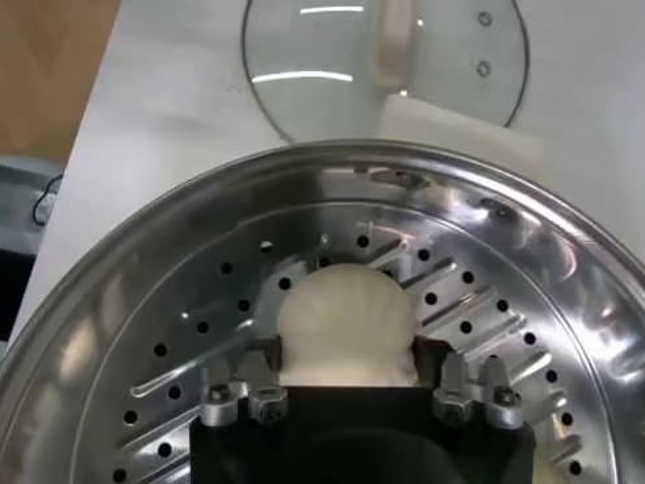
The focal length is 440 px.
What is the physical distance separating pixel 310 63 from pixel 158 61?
150 mm

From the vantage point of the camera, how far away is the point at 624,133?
0.425m

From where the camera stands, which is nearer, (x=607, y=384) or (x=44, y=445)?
(x=44, y=445)

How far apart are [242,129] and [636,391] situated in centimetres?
35.6

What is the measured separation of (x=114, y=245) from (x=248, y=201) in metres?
0.080

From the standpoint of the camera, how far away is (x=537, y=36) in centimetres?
44.0

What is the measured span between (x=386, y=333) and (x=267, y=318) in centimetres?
7.2

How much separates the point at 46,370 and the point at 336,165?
147 mm

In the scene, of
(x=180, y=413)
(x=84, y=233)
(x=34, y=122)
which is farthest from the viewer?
(x=34, y=122)

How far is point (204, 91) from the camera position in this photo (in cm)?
42.3

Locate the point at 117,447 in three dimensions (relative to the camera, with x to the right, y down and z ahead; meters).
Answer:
(-0.104, 0.104, 0.219)

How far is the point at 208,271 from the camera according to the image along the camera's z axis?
0.253 m

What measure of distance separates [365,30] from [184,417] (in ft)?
1.261

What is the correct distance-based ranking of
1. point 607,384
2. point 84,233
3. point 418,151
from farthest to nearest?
point 84,233 → point 607,384 → point 418,151

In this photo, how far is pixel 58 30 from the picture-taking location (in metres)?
1.301

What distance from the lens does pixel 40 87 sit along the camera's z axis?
1.268 m

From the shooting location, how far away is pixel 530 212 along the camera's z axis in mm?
192

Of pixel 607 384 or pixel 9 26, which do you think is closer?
pixel 607 384

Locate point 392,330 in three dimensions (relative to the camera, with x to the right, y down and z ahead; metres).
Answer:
(0.037, 0.047, 0.229)

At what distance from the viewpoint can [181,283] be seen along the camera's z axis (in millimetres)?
249

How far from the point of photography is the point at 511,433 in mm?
144

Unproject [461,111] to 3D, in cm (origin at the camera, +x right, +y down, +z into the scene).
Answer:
(13.4, -12.6, 42.0)

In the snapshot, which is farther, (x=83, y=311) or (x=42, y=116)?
(x=42, y=116)
